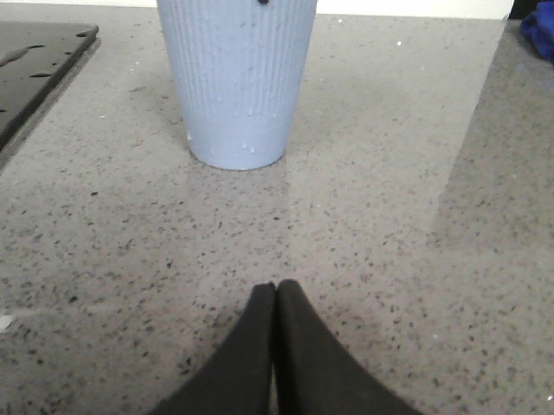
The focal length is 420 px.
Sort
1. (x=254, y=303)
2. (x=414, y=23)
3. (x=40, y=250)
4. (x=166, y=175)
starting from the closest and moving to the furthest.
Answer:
(x=254, y=303) → (x=40, y=250) → (x=166, y=175) → (x=414, y=23)

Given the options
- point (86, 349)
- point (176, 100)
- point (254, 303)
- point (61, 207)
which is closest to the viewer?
point (254, 303)

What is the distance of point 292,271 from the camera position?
0.564 ft

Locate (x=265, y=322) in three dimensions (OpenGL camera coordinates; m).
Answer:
(-0.003, -0.026, -0.090)

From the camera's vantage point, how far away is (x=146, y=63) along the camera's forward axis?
1.155 feet

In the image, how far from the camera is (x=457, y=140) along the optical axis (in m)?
0.273

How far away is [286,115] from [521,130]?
0.175 metres

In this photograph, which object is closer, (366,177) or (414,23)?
(366,177)

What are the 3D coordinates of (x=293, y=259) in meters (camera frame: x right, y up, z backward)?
(0.006, -0.026, -0.177)

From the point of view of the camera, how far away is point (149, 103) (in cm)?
29.1

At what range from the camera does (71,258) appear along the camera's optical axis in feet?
0.559

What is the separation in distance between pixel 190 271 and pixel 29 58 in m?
0.258

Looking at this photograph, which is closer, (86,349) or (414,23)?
(86,349)

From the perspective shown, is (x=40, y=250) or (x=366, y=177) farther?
(x=366, y=177)

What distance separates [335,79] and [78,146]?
0.673 feet

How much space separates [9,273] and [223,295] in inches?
3.22

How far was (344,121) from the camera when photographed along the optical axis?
0.938 feet

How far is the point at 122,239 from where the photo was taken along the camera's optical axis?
181 millimetres

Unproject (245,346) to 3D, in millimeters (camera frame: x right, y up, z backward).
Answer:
(-6, -27, -79)

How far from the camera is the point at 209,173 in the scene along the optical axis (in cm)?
22.6

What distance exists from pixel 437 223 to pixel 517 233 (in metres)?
0.036

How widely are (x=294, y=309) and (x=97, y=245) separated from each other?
0.116 meters

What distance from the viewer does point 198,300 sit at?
0.158 m
